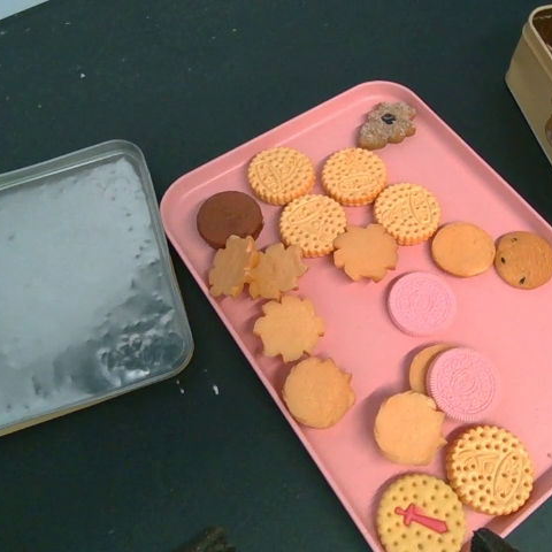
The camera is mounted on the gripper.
### Which way should the wrist camera pan, left or right, to bring the orange cookie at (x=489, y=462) to the middle of the image? Answer in JSON.
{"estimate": "right"}

### To shove the orange cookie toward the middle of the image, which side of it do you press on, right or left? Answer in JSON.
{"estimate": "right"}

